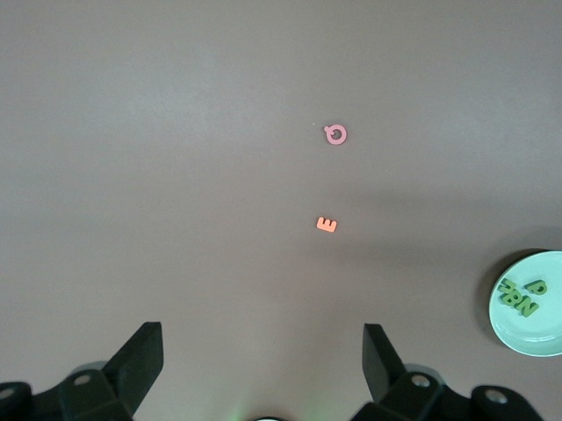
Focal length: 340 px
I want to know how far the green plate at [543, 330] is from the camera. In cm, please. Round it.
62 cm
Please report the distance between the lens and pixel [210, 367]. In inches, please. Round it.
27 in
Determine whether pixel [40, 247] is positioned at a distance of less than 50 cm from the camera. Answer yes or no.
No
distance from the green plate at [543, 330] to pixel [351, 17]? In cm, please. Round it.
65 cm
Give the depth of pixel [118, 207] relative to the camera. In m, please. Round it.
0.62 m
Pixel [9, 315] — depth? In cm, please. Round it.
68 cm
